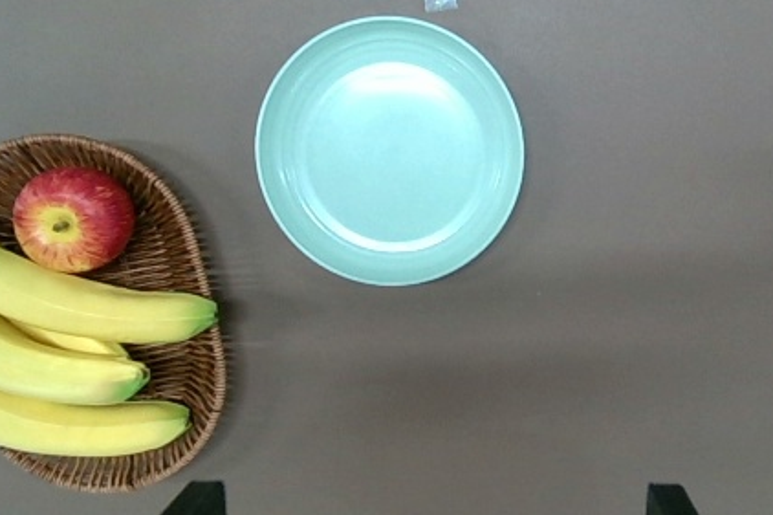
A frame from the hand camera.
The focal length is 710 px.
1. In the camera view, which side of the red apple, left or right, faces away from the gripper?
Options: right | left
left
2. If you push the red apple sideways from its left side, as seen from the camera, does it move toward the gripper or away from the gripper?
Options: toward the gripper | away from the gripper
toward the gripper
